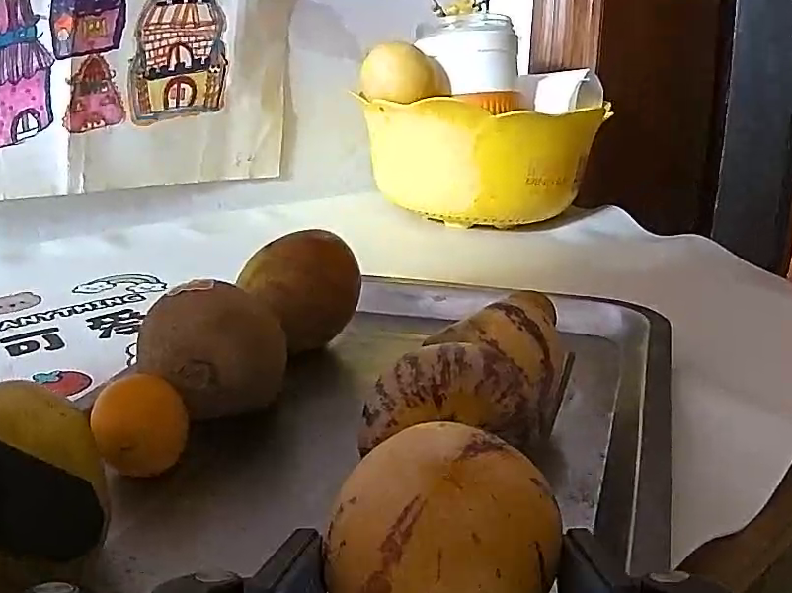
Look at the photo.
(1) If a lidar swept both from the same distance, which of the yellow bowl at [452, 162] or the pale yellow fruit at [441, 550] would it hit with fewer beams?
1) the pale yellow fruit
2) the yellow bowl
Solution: 1
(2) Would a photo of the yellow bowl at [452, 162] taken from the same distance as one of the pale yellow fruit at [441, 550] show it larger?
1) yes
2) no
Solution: 1
